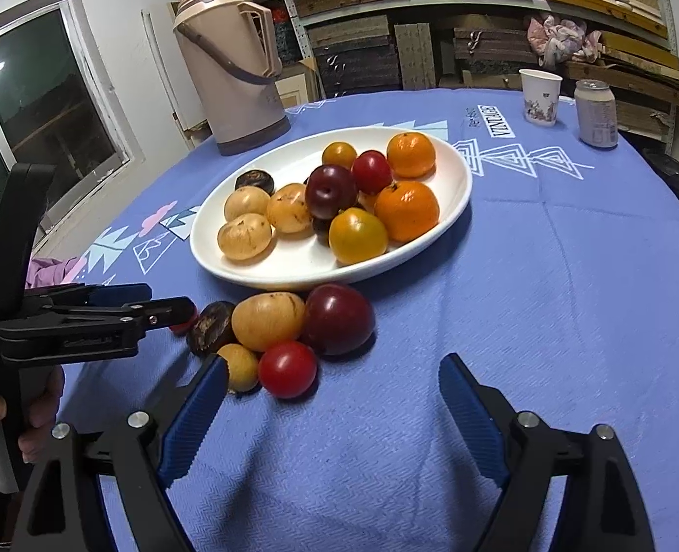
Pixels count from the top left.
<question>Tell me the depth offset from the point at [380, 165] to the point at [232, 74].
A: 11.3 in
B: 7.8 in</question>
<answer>B</answer>
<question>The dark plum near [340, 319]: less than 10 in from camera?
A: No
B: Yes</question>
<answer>B</answer>
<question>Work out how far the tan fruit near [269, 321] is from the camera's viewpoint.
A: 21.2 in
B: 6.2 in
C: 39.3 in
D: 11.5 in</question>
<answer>B</answer>
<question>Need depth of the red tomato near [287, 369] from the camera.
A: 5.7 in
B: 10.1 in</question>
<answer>A</answer>
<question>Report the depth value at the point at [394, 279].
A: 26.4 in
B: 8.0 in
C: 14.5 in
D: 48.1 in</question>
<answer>B</answer>
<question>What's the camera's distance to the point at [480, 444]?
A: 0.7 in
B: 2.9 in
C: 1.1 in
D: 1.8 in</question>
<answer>B</answer>
